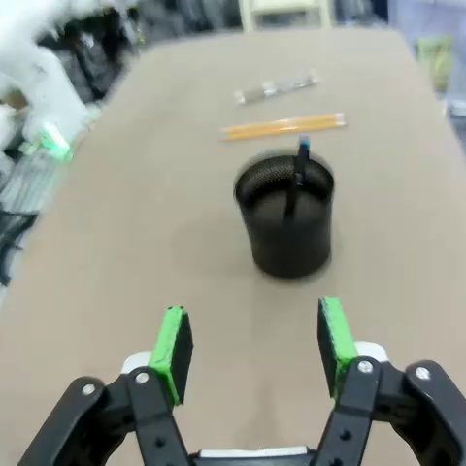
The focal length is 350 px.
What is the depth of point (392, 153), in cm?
41.7
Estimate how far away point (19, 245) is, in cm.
62.1
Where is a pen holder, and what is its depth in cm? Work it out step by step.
Position in the image: (290, 247)
Opposite edges: (284, 150), (284, 277)
Size in pixels = 277 − 150 = 127 px
Physical size ≈ 11.8 cm
Distance = focal length × physical size ÷ size in pixels = 350 × 11.8 ÷ 127 = 32.5 cm
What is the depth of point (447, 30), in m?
2.135
